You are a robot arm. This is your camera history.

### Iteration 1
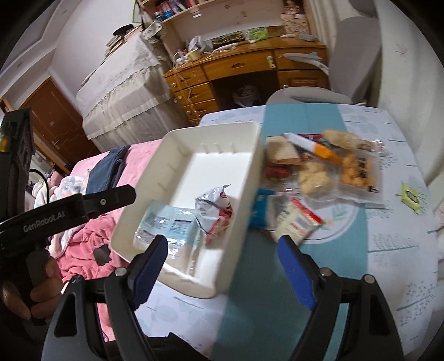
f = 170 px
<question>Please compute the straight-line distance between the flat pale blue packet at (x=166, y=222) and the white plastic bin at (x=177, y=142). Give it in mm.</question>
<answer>212</answer>

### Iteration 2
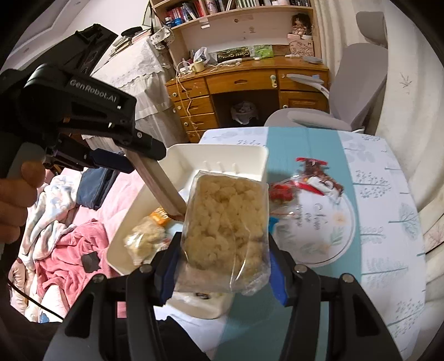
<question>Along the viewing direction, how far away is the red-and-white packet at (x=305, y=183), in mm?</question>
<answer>331</answer>
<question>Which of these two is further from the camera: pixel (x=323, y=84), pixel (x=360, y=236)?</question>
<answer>pixel (x=323, y=84)</answer>
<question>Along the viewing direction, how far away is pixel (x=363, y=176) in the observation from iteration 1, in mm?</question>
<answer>217</answer>
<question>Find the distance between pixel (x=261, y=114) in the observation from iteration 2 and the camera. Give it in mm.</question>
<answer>1514</answer>
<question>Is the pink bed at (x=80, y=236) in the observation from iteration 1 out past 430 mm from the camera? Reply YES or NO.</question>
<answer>YES</answer>
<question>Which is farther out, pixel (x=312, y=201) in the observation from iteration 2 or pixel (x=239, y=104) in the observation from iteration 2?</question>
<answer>pixel (x=239, y=104) in the observation from iteration 2</answer>
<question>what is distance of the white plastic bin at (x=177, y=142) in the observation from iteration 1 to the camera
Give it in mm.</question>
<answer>419</answer>
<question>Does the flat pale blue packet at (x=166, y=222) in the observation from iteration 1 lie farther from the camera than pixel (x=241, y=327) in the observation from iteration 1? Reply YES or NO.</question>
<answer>YES</answer>
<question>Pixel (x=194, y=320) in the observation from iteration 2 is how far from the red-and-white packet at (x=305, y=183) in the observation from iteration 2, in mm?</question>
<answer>344</answer>
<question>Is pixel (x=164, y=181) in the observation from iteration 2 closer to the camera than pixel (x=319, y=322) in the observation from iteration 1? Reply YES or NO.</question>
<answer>NO</answer>
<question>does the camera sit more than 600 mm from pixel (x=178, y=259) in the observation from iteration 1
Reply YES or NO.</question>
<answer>NO</answer>
